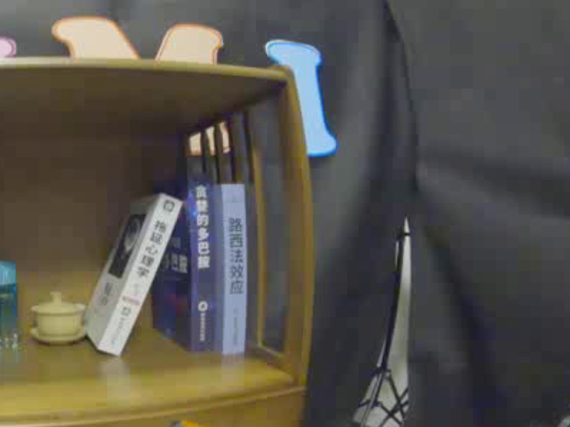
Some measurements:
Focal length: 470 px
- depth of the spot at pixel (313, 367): 1.124 m
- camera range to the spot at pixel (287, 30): 1.109 m
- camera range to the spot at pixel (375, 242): 1.225 m
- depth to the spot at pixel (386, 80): 1.272 m
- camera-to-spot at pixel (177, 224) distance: 0.654 m
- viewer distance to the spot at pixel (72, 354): 0.545 m
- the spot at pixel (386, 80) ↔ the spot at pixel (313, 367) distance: 0.877 m
